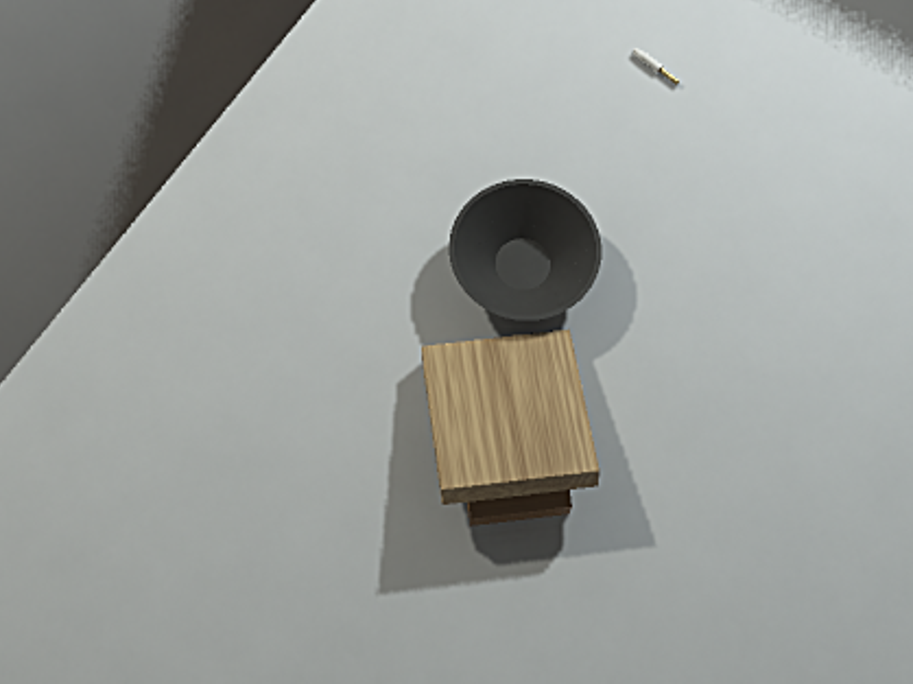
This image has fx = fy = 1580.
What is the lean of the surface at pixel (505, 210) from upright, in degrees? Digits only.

46

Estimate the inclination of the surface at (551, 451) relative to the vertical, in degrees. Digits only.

75

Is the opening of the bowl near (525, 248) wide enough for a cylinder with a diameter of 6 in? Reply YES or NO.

NO

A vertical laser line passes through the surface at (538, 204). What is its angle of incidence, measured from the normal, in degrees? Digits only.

44

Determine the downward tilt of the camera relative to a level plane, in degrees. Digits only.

71

